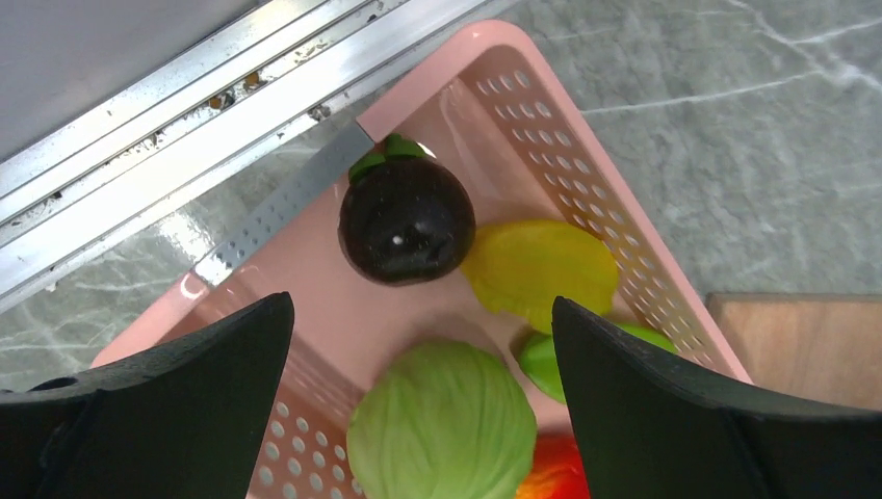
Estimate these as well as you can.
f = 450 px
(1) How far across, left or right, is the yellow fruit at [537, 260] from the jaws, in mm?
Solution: 54 millimeters to the right
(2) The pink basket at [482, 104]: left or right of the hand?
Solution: right
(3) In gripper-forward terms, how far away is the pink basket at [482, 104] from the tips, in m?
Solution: 0.132 meters
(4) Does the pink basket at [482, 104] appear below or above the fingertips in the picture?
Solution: above
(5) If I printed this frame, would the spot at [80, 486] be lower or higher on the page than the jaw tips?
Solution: lower
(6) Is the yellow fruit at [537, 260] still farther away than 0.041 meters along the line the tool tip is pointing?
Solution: yes
